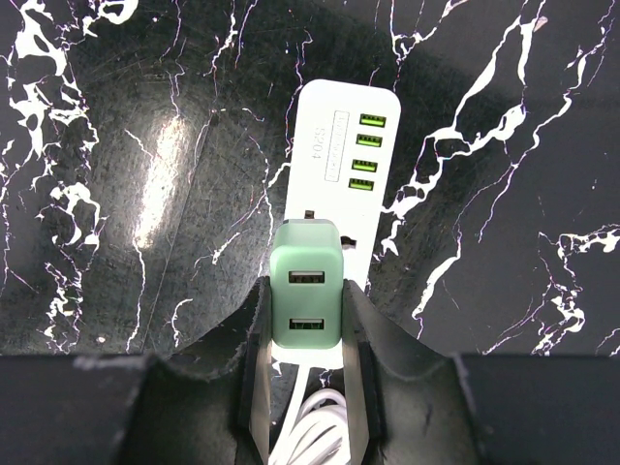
Question: Is the teal charger over 40 millimeters wide? (yes/no)
Answer: No

Question: In the image, should the white power strip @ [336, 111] move up or down to reach the teal charger?
Answer: down

